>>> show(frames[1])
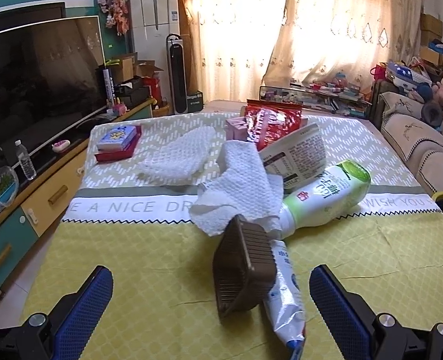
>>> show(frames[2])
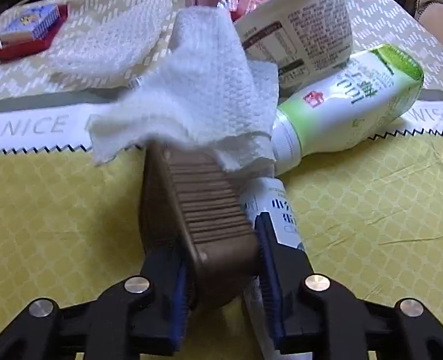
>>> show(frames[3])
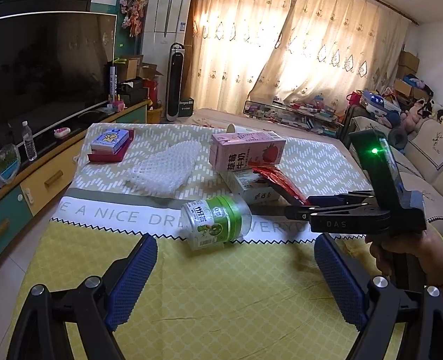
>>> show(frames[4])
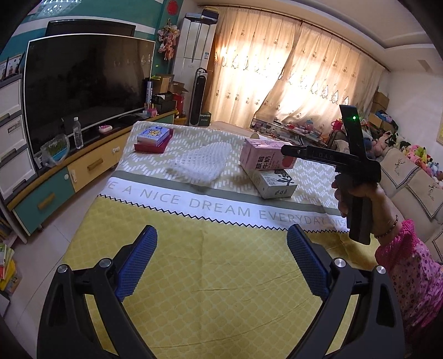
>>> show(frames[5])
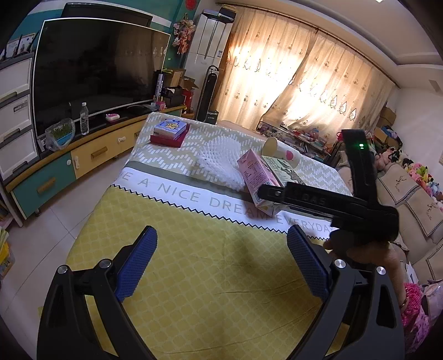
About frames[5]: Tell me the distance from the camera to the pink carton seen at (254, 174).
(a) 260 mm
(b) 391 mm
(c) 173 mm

(a) 260 mm

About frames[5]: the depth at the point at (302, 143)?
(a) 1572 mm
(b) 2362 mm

(b) 2362 mm

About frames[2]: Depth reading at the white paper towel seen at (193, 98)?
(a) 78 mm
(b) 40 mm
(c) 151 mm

(c) 151 mm

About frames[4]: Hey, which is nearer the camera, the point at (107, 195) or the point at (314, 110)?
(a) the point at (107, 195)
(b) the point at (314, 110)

(a) the point at (107, 195)

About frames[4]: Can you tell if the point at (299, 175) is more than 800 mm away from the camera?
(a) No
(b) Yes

(a) No

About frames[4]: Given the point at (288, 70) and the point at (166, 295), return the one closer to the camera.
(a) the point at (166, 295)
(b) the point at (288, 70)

(a) the point at (166, 295)

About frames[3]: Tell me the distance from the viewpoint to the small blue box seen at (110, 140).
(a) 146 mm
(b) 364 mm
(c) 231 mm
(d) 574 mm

(b) 364 mm

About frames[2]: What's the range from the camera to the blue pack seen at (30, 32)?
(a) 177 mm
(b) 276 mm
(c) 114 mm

(b) 276 mm

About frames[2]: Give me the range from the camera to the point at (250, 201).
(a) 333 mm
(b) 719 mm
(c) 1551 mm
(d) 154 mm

(d) 154 mm

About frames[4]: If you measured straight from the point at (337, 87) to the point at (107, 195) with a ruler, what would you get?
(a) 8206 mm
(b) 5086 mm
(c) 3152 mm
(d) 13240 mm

(c) 3152 mm

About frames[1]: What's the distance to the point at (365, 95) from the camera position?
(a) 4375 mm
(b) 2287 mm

(b) 2287 mm

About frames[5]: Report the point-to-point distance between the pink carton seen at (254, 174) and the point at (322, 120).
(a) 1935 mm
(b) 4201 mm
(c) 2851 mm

(c) 2851 mm

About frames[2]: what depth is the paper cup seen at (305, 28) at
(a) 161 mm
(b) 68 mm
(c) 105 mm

(a) 161 mm

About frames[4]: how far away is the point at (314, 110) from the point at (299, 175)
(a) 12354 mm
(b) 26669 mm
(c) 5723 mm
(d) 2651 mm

(d) 2651 mm

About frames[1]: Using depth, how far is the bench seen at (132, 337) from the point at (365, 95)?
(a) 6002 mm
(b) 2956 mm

(b) 2956 mm

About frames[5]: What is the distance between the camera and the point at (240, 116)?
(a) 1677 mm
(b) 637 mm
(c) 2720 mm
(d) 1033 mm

(c) 2720 mm

